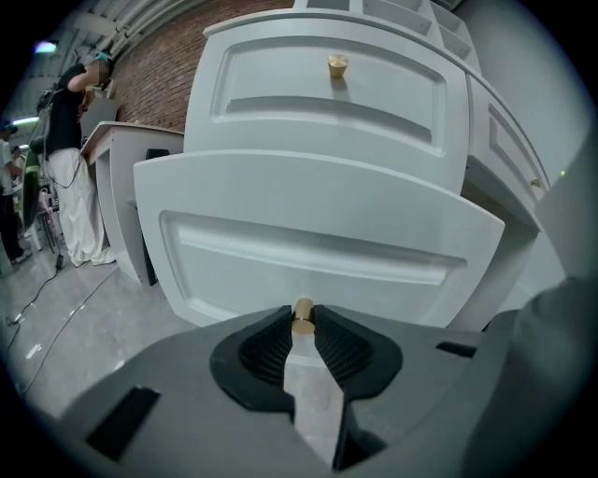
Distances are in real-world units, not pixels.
The distance separating the spot at pixel column 412, row 167 and the spot at pixel column 200, row 133 is roughly 26.2 centimetres.
The distance separating the spot at pixel column 373, row 264 and the spot at pixel column 383, row 156 is roughly 11.6 centimetres.
The segment joining the spot at pixel column 368, row 162 and the spot at pixel column 372, row 153 has a length of 1.1 centimetres.
The depth of the spot at pixel column 307, row 126 is 12.5 centimetres.
Seen from the camera, of the spot at pixel column 373, row 264 and the spot at pixel column 200, row 133 the further one is the spot at pixel column 200, row 133.
The spot at pixel column 412, row 167 is at a depth of 12.6 centimetres.
